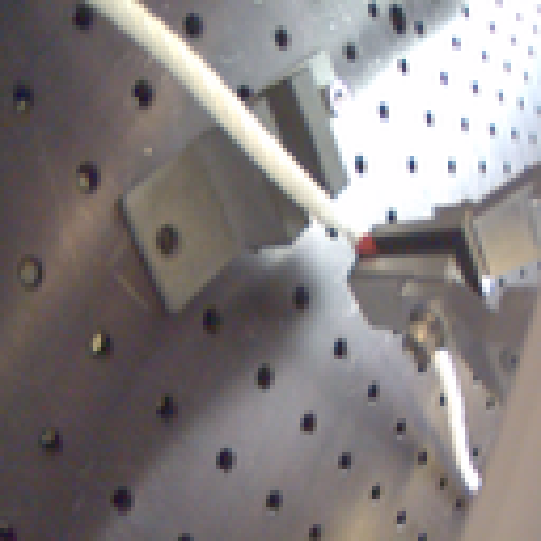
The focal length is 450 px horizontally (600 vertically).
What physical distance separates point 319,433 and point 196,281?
6.7 cm

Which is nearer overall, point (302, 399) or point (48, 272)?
point (48, 272)

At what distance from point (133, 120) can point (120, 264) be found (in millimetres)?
31

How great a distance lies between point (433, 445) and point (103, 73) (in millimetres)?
192

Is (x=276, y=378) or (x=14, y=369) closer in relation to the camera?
(x=14, y=369)

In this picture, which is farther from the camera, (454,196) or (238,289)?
(454,196)

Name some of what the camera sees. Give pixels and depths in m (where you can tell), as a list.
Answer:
- grey fixture (213, 209): 0.132 m
- cord (221, 107)

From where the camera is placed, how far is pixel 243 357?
0.468 feet

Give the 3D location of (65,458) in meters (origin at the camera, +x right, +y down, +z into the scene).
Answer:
(-0.057, 0.038, 0.109)

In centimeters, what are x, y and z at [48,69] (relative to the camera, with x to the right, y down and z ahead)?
(-6.1, -4.2, 10.5)

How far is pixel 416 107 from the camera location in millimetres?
197

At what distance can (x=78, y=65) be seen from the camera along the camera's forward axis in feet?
0.361

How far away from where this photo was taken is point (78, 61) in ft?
0.361

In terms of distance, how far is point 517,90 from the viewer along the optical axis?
272 mm

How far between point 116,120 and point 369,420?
131 millimetres

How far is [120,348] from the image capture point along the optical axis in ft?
0.390

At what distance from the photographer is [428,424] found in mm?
205

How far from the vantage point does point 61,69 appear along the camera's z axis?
0.107m
